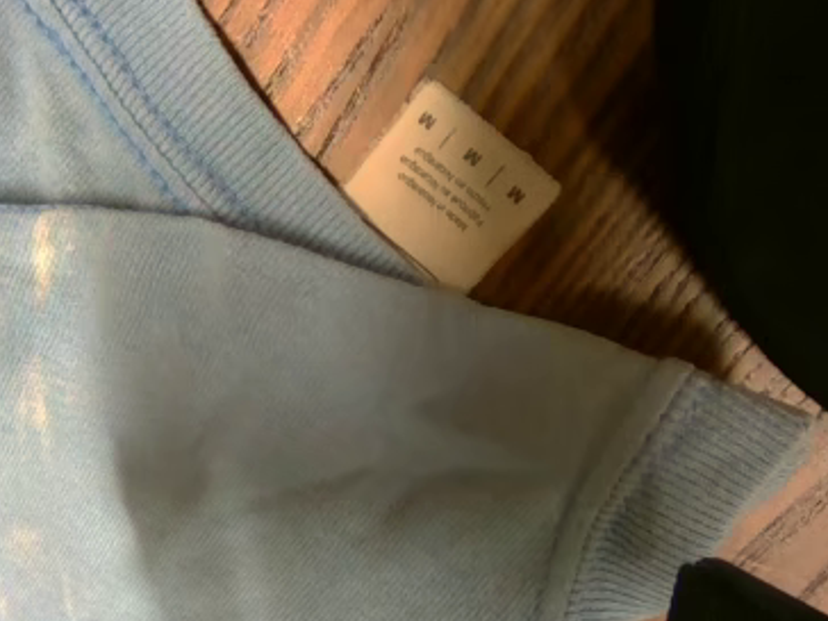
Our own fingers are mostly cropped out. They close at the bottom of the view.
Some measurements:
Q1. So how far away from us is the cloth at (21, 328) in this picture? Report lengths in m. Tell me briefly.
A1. Around 0.131 m.

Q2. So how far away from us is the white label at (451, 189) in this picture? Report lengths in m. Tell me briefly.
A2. Around 0.113 m.

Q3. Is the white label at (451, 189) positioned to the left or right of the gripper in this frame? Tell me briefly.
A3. Confirmed: right.

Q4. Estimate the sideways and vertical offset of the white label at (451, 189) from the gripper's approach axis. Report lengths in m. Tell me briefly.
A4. You'd move 0.019 m to the right and 0.043 m up.

